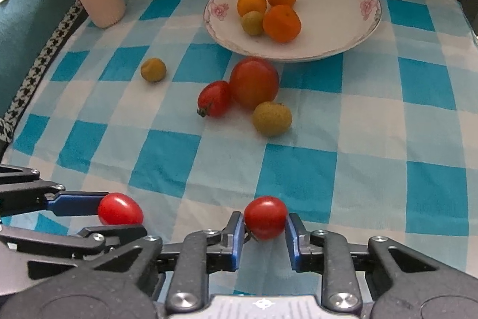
**Question:** Cropping away the half of the image with the part of the white floral plate near (337, 10), which half would be kept, left or right?
**Answer:** Left.

**Question:** Stitching this image onto the right end of a panorama, would the white floral plate near (337, 10) sit nearer the stitch line than the far edge?
**Answer:** No.

